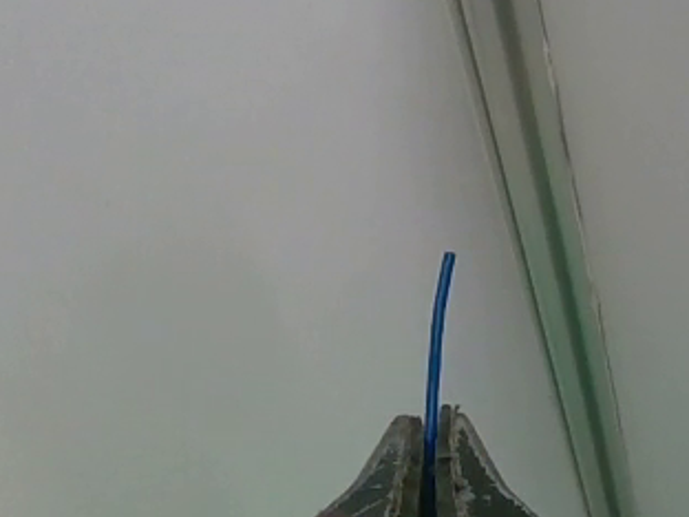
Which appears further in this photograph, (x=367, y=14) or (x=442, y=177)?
(x=442, y=177)

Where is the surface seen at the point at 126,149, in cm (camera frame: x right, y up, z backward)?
(-9.2, 4.6, -38.9)

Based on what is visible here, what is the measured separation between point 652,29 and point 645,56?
1.2cm

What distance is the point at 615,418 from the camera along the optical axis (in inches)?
21.55

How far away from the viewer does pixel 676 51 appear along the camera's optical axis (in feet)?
1.007

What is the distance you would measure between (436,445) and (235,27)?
286 mm

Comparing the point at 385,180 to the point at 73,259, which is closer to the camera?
the point at 73,259

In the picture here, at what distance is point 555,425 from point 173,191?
31.3cm

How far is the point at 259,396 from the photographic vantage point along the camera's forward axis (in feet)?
1.579

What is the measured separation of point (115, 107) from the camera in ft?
1.243

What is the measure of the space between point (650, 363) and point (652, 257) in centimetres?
8.8

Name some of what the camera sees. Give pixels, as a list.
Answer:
- single blue wire (440, 308)

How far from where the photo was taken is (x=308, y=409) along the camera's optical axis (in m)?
0.497

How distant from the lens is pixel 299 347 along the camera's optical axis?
0.473 metres

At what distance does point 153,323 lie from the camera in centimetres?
43.7

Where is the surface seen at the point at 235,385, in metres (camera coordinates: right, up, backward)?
(-0.057, -0.069, -0.471)

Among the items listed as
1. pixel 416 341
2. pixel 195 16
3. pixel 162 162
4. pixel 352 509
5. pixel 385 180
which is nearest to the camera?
pixel 352 509

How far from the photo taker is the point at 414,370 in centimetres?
50.7
